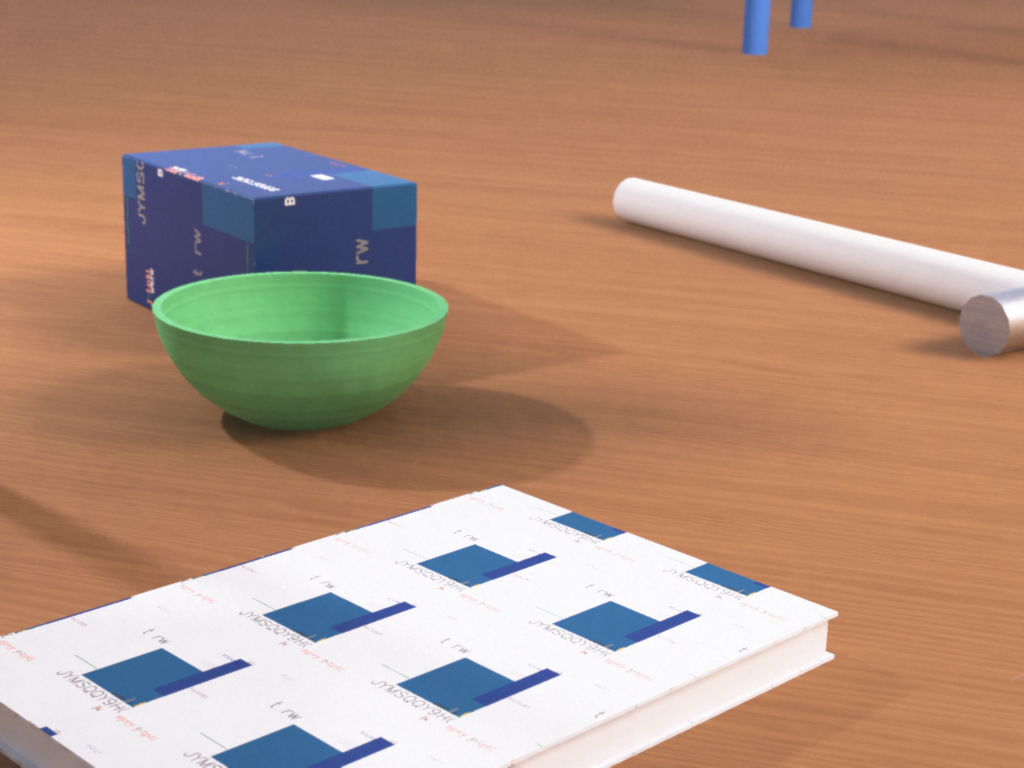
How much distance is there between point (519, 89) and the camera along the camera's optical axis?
1.589 metres

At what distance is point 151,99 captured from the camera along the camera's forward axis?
145.5 cm

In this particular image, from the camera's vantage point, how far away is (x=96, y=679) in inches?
15.92

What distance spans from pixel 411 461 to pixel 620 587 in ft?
0.490

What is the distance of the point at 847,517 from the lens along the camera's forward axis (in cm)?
55.7

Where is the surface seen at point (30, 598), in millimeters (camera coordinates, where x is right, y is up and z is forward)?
(-132, -59, 479)

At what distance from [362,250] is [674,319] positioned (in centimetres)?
15.5

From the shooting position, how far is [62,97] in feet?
4.763

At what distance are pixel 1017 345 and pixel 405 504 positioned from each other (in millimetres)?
318

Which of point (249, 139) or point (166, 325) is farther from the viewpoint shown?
point (249, 139)

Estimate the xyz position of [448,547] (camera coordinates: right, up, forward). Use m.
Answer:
(-0.018, -0.046, 0.488)

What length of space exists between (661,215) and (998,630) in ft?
1.703

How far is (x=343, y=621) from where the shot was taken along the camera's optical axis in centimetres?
43.9

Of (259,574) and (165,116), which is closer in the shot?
(259,574)

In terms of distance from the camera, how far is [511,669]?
0.415 metres

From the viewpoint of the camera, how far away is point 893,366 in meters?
0.730

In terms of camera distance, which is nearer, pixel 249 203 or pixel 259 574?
pixel 259 574
